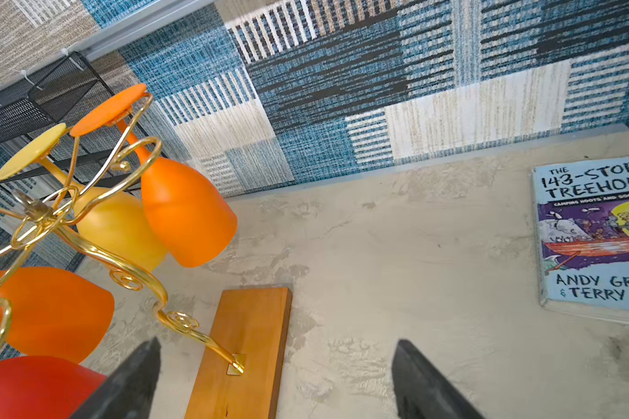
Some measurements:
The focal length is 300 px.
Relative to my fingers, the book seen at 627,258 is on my right.
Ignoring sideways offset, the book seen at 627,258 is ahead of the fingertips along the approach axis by 191 millimeters.
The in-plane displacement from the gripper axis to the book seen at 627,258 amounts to 361 millimeters right and 112 millimeters down.
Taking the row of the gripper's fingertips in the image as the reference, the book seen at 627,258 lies above it.
